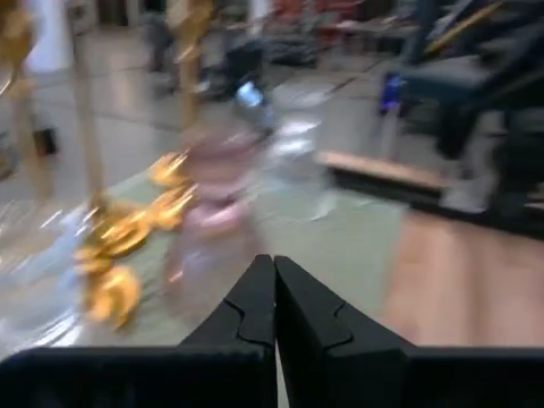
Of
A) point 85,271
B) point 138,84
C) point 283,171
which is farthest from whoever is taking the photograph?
point 138,84

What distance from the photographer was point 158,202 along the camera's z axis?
28.5 centimetres

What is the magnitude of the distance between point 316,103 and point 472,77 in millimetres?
801

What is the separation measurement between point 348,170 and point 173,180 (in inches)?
18.06

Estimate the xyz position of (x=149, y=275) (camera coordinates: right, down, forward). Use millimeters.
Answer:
(-74, 44, 216)

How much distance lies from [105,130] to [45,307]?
11.472 ft

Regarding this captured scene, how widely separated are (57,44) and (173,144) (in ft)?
10.61

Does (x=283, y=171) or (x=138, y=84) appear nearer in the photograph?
(x=283, y=171)

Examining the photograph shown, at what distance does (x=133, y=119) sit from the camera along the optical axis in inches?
141.15

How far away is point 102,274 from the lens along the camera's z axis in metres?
0.21

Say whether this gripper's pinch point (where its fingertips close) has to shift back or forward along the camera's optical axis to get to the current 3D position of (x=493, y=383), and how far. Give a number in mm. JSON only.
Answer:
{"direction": "back", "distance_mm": 72}

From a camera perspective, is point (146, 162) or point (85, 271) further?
point (146, 162)

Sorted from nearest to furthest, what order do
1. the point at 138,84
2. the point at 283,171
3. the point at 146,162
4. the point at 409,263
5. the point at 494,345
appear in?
the point at 283,171
the point at 494,345
the point at 409,263
the point at 146,162
the point at 138,84

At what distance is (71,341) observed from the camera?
0.17 m

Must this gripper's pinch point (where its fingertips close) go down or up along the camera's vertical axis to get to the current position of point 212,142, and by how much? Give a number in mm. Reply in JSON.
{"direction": "up", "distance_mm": 49}

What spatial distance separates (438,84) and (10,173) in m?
2.73

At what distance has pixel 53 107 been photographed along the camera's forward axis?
12.355ft

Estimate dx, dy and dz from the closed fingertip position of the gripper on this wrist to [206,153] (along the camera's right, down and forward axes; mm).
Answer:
(-31, -44, 60)

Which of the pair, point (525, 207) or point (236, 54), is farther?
point (236, 54)

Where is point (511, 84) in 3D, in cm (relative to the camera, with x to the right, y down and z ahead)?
(24.1, -12.1, 39.2)

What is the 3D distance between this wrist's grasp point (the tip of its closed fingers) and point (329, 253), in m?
0.14

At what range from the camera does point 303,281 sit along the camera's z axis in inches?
3.42

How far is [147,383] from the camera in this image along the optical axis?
1.39 inches

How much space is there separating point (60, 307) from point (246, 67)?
4.32 m

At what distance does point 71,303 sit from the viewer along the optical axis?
0.19 metres

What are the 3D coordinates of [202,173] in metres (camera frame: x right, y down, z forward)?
(-0.034, -0.014, 0.174)

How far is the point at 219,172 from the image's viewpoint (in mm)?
174
